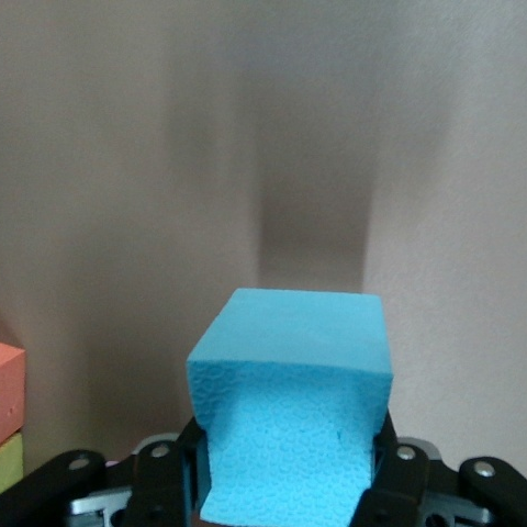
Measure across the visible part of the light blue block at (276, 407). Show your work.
True size ≈ 5.6 cm
Edges: (193, 407), (385, 407)
Size in the image = 385 − 193 = 192 px
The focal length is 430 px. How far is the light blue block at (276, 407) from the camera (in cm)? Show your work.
Depth = focal length × true size ÷ size in the image = 430 × 5.6 ÷ 192 = 12.5 cm
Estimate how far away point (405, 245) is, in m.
0.236
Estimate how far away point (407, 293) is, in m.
0.244
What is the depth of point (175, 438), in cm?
12.5
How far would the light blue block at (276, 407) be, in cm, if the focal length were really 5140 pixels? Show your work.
Depth = focal length × true size ÷ size in the image = 5140 × 5.6 ÷ 192 = 149.9 cm
